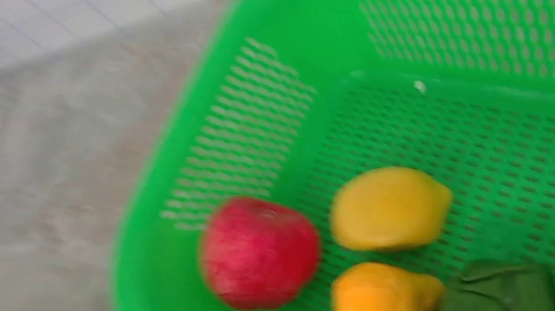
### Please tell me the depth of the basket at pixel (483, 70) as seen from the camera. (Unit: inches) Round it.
10 in

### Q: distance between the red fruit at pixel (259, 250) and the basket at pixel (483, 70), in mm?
175 mm

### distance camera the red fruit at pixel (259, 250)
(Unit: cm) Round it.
23 cm

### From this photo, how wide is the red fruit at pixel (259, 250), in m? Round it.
0.07 m

